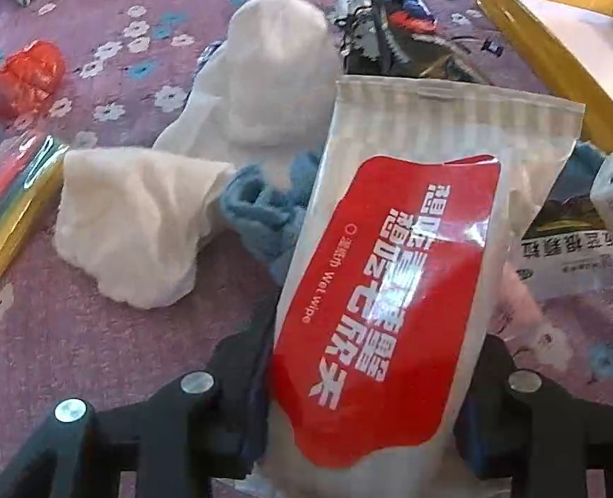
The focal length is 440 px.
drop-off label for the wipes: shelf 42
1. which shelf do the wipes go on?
shelf 42
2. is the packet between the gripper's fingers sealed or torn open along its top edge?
its top edge looks sealed.
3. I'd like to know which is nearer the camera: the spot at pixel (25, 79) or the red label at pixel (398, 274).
red label
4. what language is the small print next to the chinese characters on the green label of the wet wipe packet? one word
english, but the label is red
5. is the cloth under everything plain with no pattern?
no, it has flowers on it
